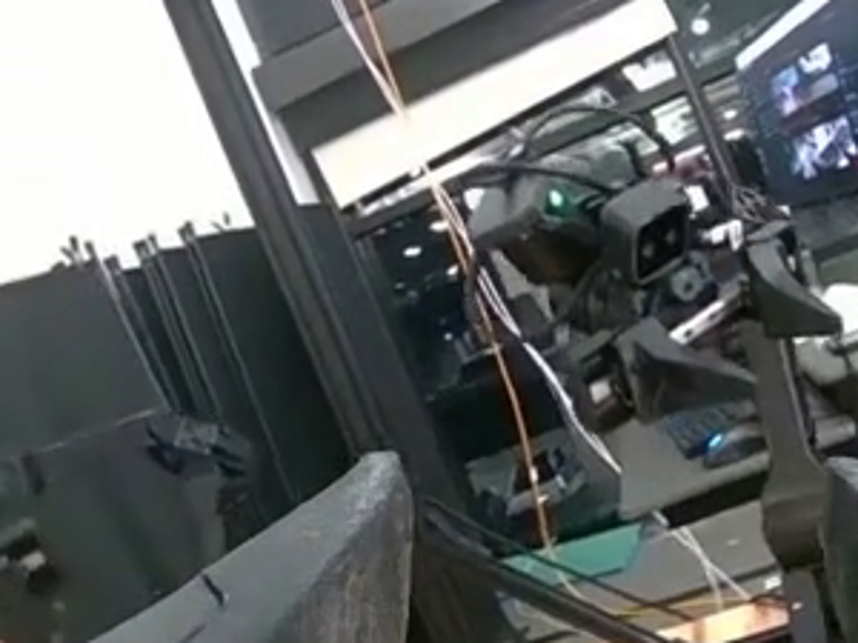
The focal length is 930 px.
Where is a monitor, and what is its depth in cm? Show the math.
Position in the image: (816, 70)
Edges: (800, 3), (845, 195)
Size in the image = √((845 − 800)² + (195 − 3)²) = 197 px
Actual size ≈ 30.4 cm
Depth = focal length × actual size ÷ size in the image = 930 × 30.4 ÷ 197 = 143.5 cm
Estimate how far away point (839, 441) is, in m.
1.250
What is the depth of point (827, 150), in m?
1.469
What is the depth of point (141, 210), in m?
2.951
